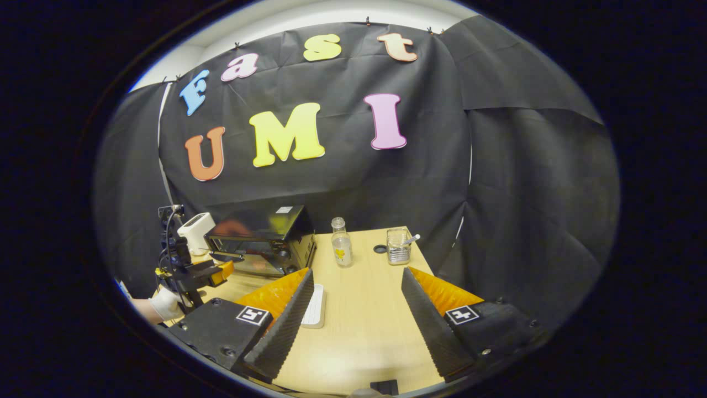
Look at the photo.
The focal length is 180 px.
What's the camera's distance to the spot at pixel (x=436, y=126)? approximately 27.9 in
What's the camera depth reading for the spot at pixel (x=360, y=318)? approximately 13.8 in
Which of the spot at pixel (x=278, y=172) or the spot at pixel (x=322, y=329) is the shorter distance from the camera? the spot at pixel (x=322, y=329)
